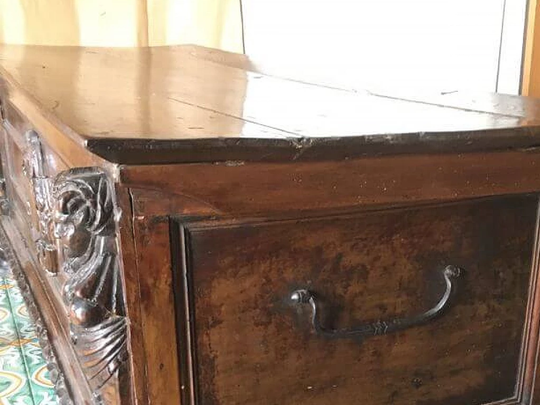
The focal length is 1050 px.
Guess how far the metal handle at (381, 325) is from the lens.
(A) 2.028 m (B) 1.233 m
B
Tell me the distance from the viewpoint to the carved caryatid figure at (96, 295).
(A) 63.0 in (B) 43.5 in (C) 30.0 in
B
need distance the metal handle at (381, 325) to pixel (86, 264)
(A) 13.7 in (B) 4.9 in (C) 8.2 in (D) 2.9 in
A
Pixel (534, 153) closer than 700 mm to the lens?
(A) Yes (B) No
B
